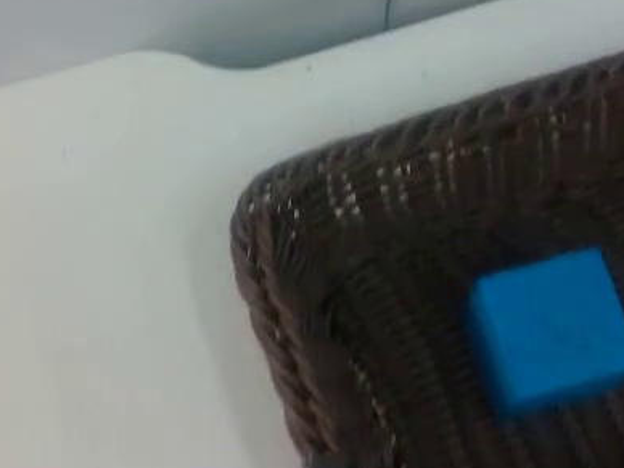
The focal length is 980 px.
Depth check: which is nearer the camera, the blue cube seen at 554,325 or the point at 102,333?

The blue cube seen at 554,325

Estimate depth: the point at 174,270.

~44.6 centimeters

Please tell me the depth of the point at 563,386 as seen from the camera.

~35.3 centimeters

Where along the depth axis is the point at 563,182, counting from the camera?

~43.5 centimeters

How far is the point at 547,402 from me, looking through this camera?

~37.9 centimeters

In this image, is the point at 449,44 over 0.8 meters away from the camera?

Nope

